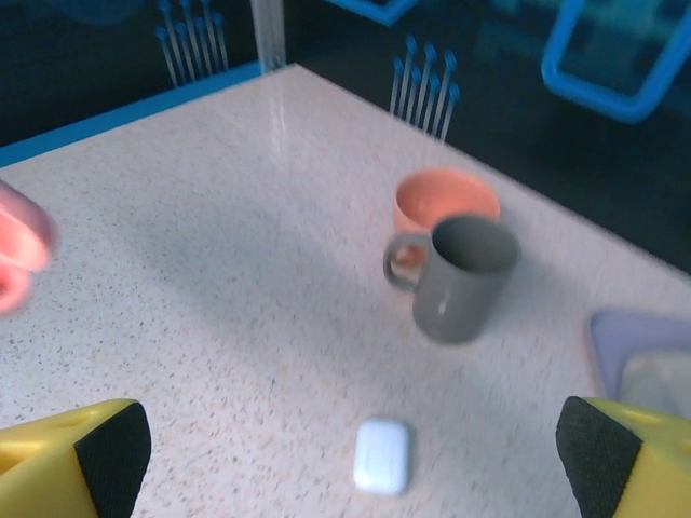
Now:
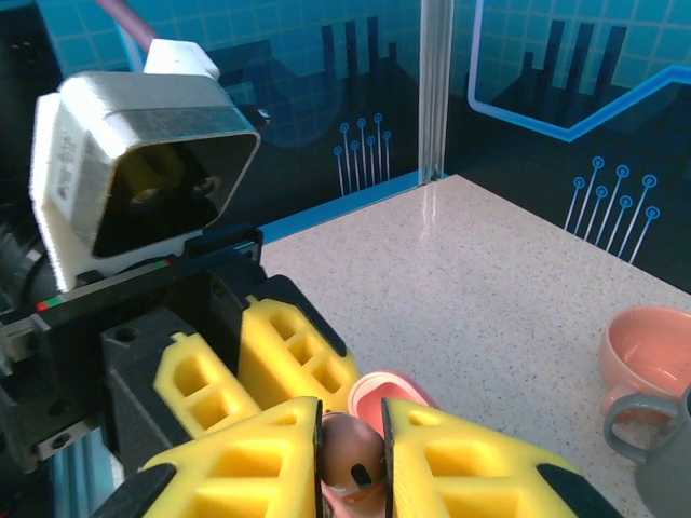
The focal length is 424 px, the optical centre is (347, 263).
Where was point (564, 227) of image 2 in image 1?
[389, 110]
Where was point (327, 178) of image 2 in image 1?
[154, 66]
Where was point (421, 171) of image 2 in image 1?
[262, 61]
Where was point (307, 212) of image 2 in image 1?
[135, 105]
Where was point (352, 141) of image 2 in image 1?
[177, 23]
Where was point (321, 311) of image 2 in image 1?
[145, 200]
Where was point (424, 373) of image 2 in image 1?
[245, 247]
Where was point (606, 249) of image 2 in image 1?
[424, 130]
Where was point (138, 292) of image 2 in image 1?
out of view
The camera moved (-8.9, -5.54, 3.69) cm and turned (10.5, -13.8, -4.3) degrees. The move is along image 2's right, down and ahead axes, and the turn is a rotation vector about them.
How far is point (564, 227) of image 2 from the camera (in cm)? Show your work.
Same point in image 1: (389, 110)
Lens distortion: small
Without the rotation = (389, 110) rotated by (-10.5, 13.8, 4.3) degrees = (501, 195)
Parallax in x = 501 - 564 = -63 px
Pixels from centre = 501 - 347 = 154 px
Depth = (focal length * move right - pixels from centre * move ahead) / parallax = (424 * (-8.9) - 154 * 3.69) / (-63) = (-3773.6 - 568.26) / (-63) = -4341.86 / (-63) = 68.9 cm
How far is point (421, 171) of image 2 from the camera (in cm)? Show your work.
Same point in image 1: (262, 61)
Lens distortion: small
Without the rotation = (262, 61) rotated by (-10.5, 13.8, 4.3) degrees = (379, 150)
Parallax in x = 379 - 421 = -42 px
Pixels from centre = 379 - 347 = 32 px
Depth = (focal length * move right - pixels from centre * move ahead) / parallax = (424 * (-8.9) - 32 * 3.69) / (-42) = (-3773.6 - 118.08) / (-42) = -3891.68 / (-42) = 92.7 cm
